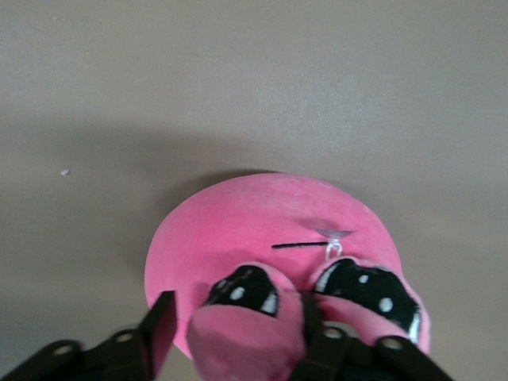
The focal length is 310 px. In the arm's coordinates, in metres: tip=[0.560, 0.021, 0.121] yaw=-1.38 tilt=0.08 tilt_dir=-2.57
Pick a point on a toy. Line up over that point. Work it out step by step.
Toy: at (255, 240)
Where the gripper would land: (238, 229)
Error right in the picture ≈ 0.011 m
Error up in the picture ≈ 0.035 m (as if seen from straight overhead; perspective puts the point's pixel below the landing spot)
Picture right, in the arm's axes = (cos(yaw), sin(yaw)) = (cos(-1.38), sin(-1.38)) = (0.190, -0.982)
Picture up, in the arm's axes = (-sin(yaw), cos(yaw)) = (0.982, 0.190)
Move = error right · picture right + error up · picture up = 0.011 · (0.190, -0.982) + 0.035 · (0.982, 0.190) = (0.036, -0.004) m
New position = tip + move = (0.560, 0.021) + (0.036, -0.004) = (0.596, 0.017) m
Length of the move = √(0.036² + (-0.004)²) = 0.036 m
Lined up before the move (within 0.02 m)? 0.036 ≥ 0.02, so no
